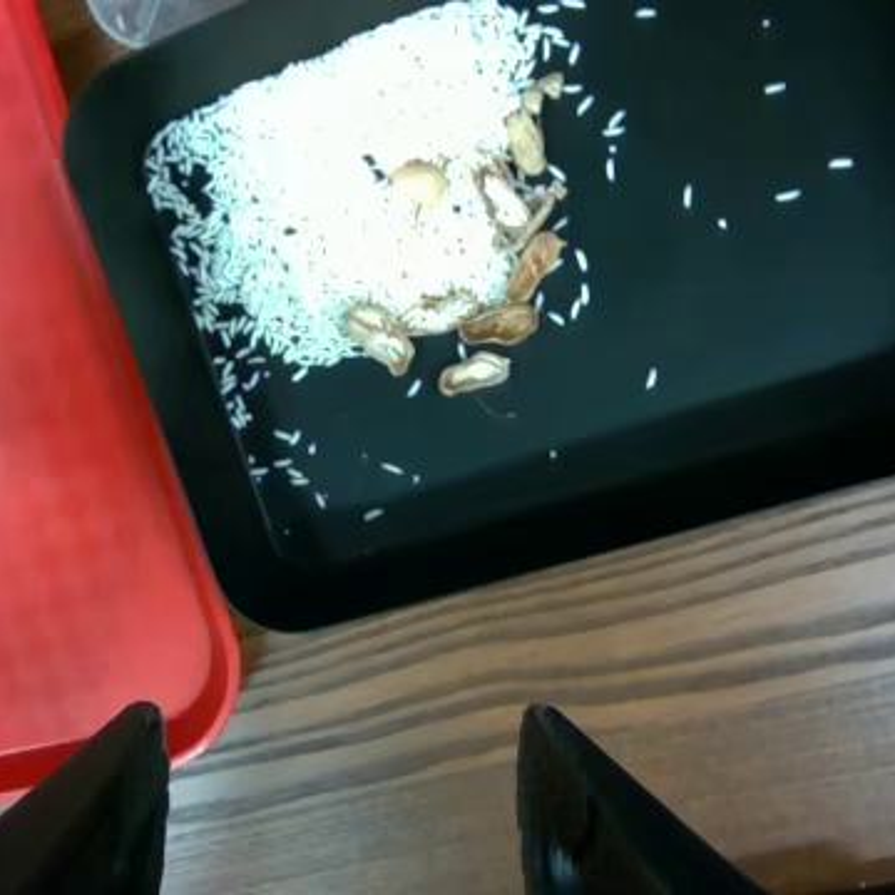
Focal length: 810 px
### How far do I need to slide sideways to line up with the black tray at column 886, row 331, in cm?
right: 17.2

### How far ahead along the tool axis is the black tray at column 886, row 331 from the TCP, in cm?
17.6

